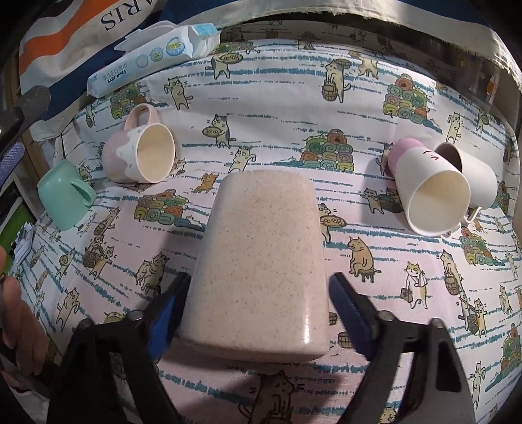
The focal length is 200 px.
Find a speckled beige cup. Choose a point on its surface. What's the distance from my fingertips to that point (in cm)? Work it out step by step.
Where the fingertips would meet: at (262, 275), depth: about 12.9 cm
Speckled beige cup: at (257, 260), depth: about 8.5 cm
Ahead = object depth - fingertip depth = 8.5 - 12.9 = -4.4 cm
Right of the fingertips: about -0.3 cm
Down from the fingertips: about -1.9 cm
Distance = sqrt(ahead^2 + right^2 + down^2) = sqrt((-4.4)^2 + (-0.3)^2 + (-1.9)^2) = 4.8 cm
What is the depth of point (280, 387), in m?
0.09
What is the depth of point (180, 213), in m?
0.20
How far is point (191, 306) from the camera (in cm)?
7.6
